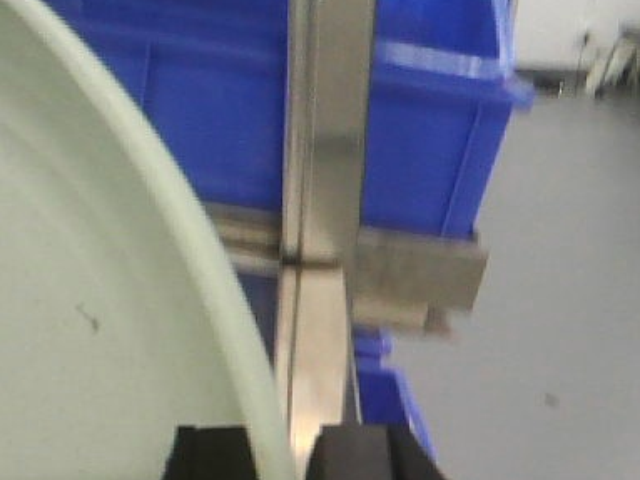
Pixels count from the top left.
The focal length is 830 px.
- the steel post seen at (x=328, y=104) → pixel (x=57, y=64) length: 54 cm
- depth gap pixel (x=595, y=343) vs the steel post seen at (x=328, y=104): 143 cm
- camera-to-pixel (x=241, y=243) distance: 72 cm
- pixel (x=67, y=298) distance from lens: 14 cm
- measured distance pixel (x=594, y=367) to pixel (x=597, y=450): 33 cm
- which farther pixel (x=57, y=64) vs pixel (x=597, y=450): pixel (x=597, y=450)
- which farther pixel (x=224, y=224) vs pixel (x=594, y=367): pixel (x=594, y=367)
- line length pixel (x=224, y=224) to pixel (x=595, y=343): 159 cm
